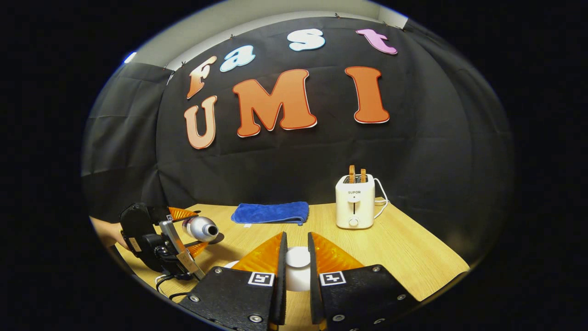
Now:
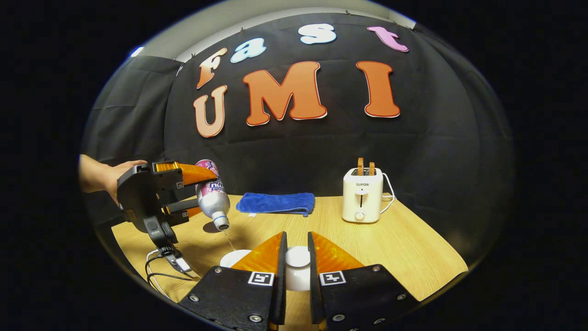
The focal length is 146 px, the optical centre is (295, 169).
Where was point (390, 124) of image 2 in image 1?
[380, 129]
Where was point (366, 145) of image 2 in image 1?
[357, 152]
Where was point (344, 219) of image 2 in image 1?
[339, 226]
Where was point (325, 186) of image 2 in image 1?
[318, 194]
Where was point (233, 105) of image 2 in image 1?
[223, 115]
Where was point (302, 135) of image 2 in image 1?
[293, 145]
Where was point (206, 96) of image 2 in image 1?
[196, 107]
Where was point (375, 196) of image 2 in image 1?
[368, 202]
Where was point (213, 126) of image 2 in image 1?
[205, 138]
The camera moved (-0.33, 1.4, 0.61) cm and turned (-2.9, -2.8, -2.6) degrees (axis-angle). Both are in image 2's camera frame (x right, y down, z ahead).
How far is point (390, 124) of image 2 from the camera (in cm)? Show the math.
Match in image 1: (380, 129)
Lens distortion: too large to triangulate
Estimated depth ≈ 46.7 cm
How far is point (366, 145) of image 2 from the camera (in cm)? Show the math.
Match in image 1: (357, 152)
Lens distortion: too large to triangulate
Estimated depth ≈ 53.2 cm
